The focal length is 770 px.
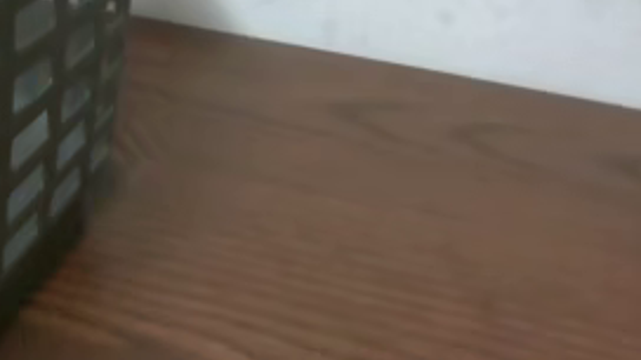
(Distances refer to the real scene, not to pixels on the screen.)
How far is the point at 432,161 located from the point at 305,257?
0.137m

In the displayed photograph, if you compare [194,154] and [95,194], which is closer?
[95,194]

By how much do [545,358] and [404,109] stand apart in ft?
0.773

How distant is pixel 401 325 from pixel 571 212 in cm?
16.1

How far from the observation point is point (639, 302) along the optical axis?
40.2 cm

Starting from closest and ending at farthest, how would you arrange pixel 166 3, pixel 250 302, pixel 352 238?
pixel 250 302
pixel 352 238
pixel 166 3

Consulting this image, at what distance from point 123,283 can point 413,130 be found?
0.239 m

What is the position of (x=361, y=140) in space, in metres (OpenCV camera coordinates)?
(0.027, -0.026, 0.503)

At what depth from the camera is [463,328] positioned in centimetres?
36.7

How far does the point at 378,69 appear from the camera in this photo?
0.597 m

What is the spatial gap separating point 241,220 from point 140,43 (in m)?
0.224

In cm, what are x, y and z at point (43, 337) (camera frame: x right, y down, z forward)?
(-11.7, 6.7, 32.5)

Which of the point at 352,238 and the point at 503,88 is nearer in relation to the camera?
the point at 352,238

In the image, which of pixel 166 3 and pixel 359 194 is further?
pixel 166 3

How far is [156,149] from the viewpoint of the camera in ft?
1.515

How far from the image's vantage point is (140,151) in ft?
1.499

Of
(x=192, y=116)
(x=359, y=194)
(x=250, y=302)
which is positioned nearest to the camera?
(x=250, y=302)

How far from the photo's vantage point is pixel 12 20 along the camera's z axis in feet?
0.770

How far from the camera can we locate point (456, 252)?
1.367 ft

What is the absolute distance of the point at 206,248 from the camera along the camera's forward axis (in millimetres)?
390

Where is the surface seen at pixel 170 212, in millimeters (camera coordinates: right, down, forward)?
(-80, 18, 410)

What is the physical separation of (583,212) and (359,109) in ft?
0.545

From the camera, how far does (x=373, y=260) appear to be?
0.401m
